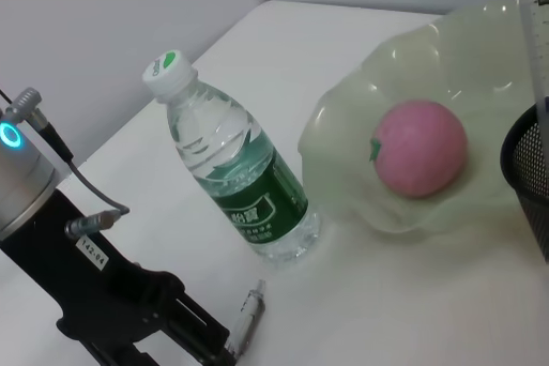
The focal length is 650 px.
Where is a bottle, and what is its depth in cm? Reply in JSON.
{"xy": [239, 179], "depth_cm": 44.2}
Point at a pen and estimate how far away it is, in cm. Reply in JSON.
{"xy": [247, 313], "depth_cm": 46.5}
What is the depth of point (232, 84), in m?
0.765
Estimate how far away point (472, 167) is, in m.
0.450
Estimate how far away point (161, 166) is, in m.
0.722
